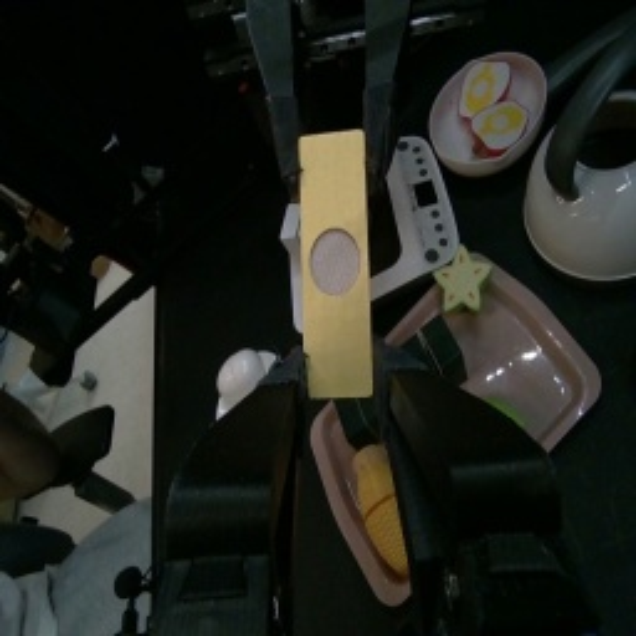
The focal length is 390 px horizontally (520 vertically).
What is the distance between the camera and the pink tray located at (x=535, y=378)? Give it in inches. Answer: 12 inches.
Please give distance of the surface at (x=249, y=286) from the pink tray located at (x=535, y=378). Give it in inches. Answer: 13 inches.
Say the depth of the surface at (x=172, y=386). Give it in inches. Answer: 19 inches.
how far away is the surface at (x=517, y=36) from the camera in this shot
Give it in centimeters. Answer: 42 centimeters.
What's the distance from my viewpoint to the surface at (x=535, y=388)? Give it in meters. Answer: 0.31 meters.
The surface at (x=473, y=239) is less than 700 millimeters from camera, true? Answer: Yes.
